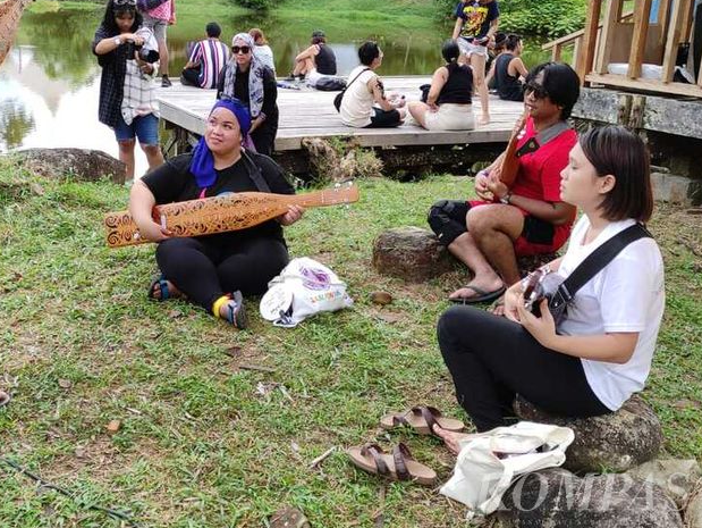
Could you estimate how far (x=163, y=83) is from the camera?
1068 centimetres

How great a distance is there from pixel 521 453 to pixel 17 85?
13.2 metres

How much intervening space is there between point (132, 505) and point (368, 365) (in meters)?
1.35

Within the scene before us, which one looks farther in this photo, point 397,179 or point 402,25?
point 402,25

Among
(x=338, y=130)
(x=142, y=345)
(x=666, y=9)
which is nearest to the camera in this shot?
(x=142, y=345)

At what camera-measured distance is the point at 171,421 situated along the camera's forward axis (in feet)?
10.0

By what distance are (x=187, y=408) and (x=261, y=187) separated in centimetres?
140

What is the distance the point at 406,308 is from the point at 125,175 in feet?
12.6

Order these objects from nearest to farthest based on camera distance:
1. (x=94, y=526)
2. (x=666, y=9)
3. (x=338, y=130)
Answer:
(x=94, y=526) → (x=666, y=9) → (x=338, y=130)

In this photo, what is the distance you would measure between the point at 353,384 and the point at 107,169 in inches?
176

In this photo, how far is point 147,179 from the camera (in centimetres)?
406

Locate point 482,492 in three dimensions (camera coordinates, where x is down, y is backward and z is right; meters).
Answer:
(0.72, -2.58, 0.41)

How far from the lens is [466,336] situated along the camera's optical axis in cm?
285

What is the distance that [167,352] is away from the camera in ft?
11.8

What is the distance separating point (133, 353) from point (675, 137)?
16.0 ft

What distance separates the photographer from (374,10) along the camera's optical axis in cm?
3090

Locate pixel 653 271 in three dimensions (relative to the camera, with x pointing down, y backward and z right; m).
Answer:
(0.02, -2.46, 0.92)

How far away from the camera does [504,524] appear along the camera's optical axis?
258 centimetres

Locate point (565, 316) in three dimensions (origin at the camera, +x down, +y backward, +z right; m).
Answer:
(0.16, -2.61, 0.69)

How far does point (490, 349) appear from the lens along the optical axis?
9.21 ft

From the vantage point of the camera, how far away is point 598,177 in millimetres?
2488

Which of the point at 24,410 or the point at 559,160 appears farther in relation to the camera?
the point at 559,160
